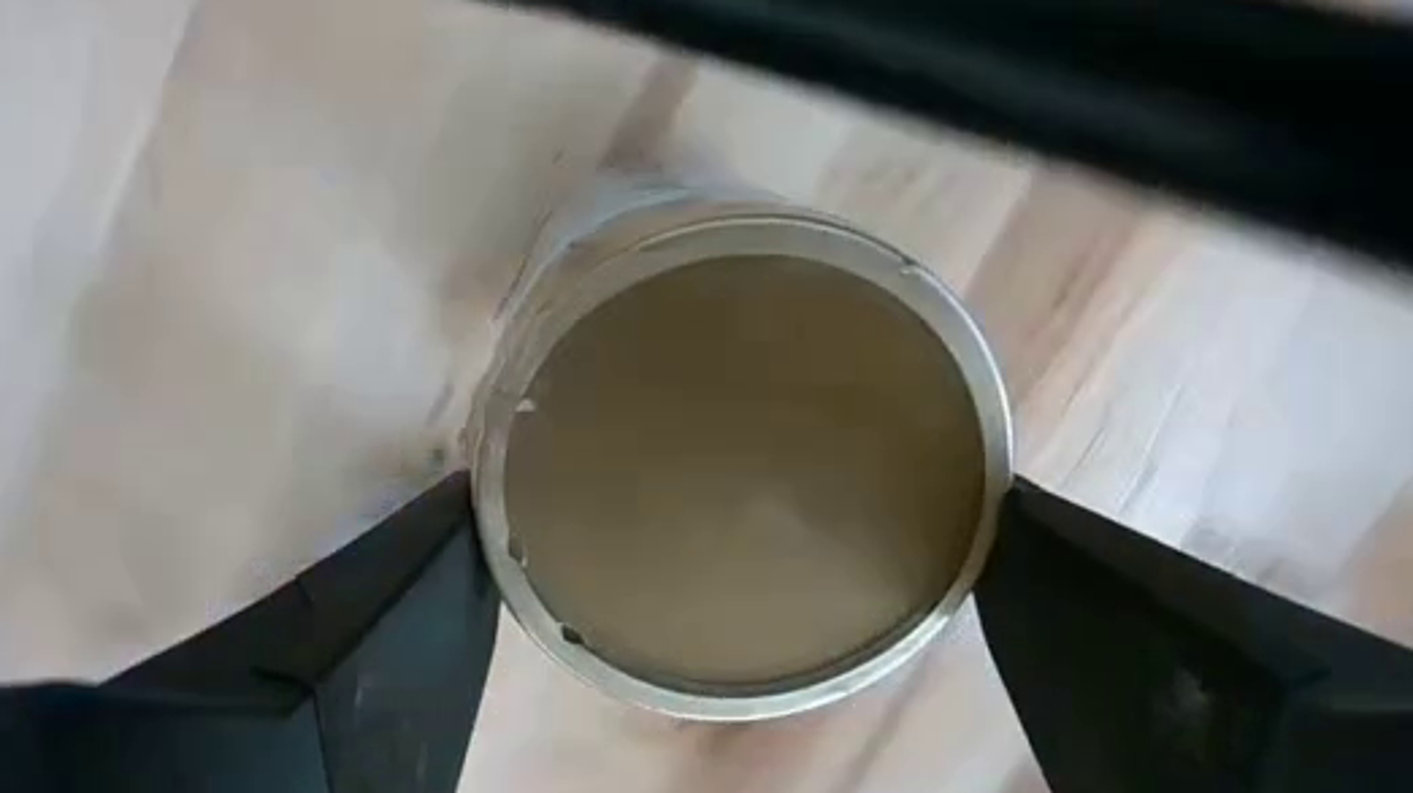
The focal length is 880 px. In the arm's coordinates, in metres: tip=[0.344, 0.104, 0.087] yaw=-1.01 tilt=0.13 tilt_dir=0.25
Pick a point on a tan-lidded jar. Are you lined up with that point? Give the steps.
Tan-lidded jar: at (740, 480)
Spot straight below the gripper: (738, 507)
Gap right in the picture ≈ -0.001 m
Gap up in the picture ≈ 0.008 m
Picture right, in the arm's axes = (cos(yaw), sin(yaw)) = (cos(-1.01), sin(-1.01)) = (0.532, -0.847)
Picture up, in the arm's axes = (-sin(yaw), cos(yaw)) = (0.847, 0.532)
Move = gap right · picture right + gap up · picture up = -0.001 · (0.532, -0.847) + 0.008 · (0.847, 0.532) = (0.006, 0.005) m
Target = tip + move = (0.344, 0.104) + (0.006, 0.005) = (0.350, 0.109) m
Length of the move = √(0.006² + 0.005²) = 0.008 m
Lined up (within 0.02 m)? 0.008 < 0.02, so yes
